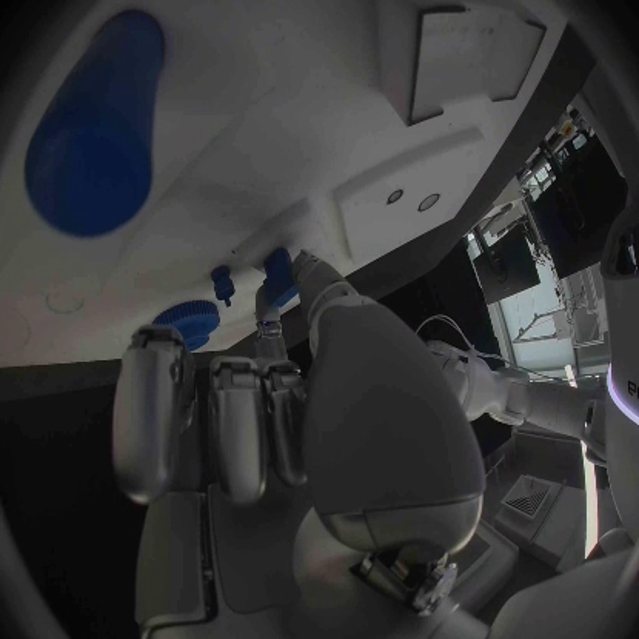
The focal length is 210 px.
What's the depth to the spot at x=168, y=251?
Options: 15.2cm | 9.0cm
9.0cm

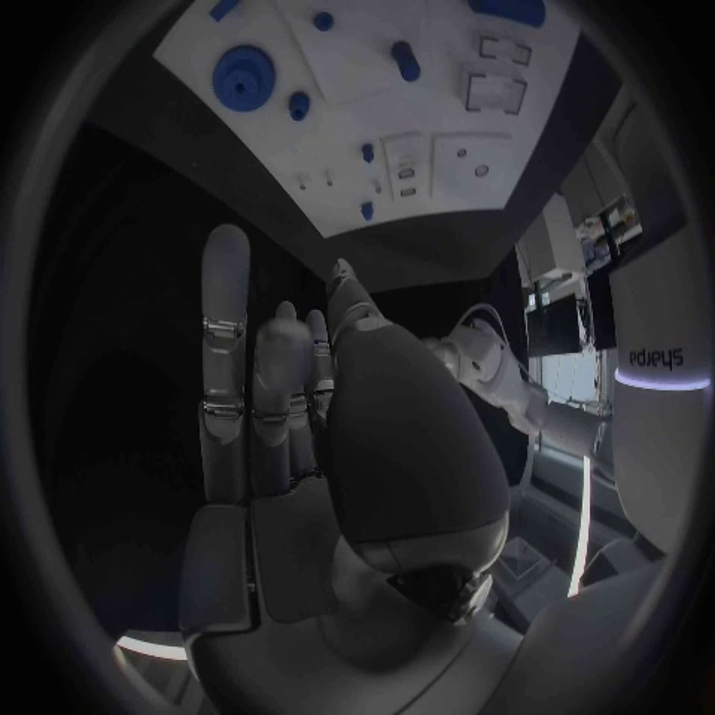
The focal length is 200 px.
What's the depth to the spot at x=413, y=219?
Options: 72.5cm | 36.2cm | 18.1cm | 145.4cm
36.2cm

